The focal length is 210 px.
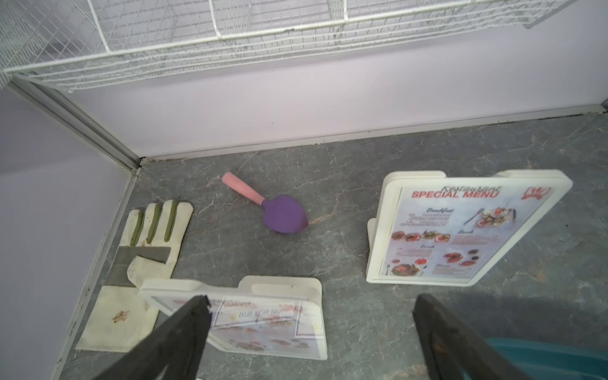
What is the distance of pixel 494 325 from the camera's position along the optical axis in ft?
1.054

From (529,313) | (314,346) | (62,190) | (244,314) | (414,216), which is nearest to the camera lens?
(244,314)

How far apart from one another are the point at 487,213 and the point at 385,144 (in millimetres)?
301

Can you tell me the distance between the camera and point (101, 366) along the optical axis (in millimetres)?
353

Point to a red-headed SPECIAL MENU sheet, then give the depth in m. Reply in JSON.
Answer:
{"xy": [457, 234], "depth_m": 0.255}

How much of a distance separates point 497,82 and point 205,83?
0.604 m

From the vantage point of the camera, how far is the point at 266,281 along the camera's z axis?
1.258ft

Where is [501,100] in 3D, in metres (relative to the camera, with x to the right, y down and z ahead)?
(0.442, -0.185, 0.484)

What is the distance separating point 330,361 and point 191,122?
52.9 centimetres

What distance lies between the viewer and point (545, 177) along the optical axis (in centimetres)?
19.2

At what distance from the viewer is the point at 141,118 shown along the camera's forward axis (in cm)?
49.2

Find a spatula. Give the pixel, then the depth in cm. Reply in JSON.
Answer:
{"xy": [267, 208], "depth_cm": 44.8}

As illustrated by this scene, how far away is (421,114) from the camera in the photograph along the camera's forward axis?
50.8 centimetres

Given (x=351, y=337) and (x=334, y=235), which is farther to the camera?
(x=334, y=235)

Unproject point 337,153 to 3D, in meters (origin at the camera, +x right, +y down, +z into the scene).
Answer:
(0.073, -0.075, 0.506)

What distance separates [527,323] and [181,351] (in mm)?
465

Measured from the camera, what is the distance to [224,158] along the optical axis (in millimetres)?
536

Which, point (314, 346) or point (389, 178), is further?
point (314, 346)

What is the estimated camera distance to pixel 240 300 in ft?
0.592
